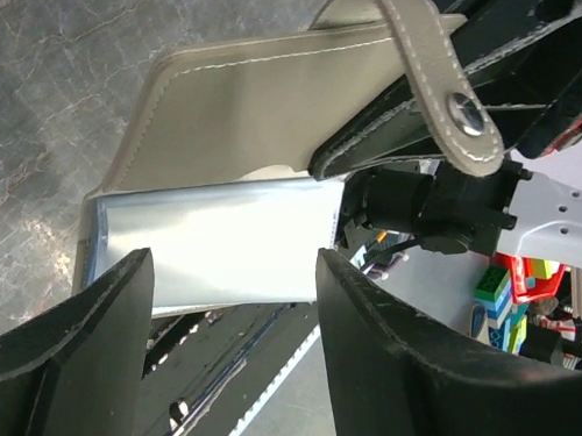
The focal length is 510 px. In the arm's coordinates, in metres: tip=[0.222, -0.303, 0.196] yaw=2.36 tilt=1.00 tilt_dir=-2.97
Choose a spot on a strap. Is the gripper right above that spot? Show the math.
Strap: pixel (361, 5)
Going straight down, the gripper lands at: (180, 244)
Offset right in the picture ≈ 0.000 m
Offset up in the picture ≈ 0.065 m
Picture right, in the arm's axes = (cos(yaw), sin(yaw)) = (cos(2.36), sin(2.36)) = (-0.710, 0.704)
Picture up, in the arm's axes = (-sin(yaw), cos(yaw)) = (-0.704, -0.710)
Move = offset right × picture right + offset up × picture up = 0.000 × (-0.710, 0.704) + 0.065 × (-0.704, -0.710) = (-0.046, -0.046) m
Goal = tip + move = (0.222, -0.303) + (-0.046, -0.046) = (0.176, -0.349) m
Length of the move = √((-0.046)² + (-0.046)²) = 0.065 m
Lined up (within 0.02 m)? 0.065 ≥ 0.02, so no
